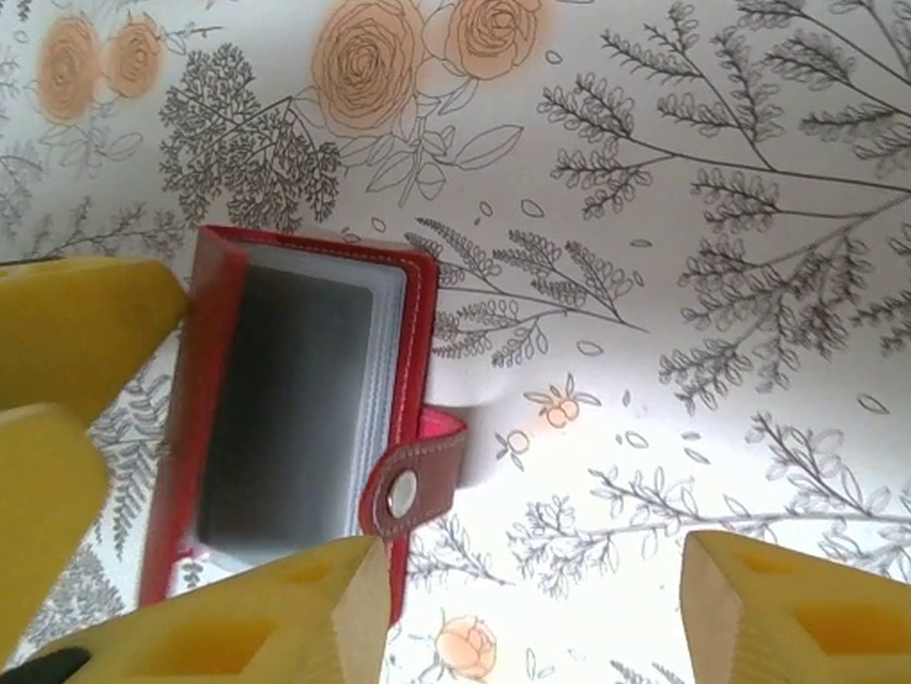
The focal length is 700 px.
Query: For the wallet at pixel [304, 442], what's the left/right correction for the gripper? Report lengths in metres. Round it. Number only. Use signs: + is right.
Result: -0.06
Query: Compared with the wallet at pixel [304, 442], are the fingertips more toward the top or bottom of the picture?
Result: bottom
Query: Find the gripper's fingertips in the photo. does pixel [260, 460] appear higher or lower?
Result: higher
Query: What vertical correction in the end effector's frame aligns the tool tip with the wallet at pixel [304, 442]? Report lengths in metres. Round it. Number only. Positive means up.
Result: -0.04
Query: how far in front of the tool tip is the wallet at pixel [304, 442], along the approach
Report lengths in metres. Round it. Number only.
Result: 0.08
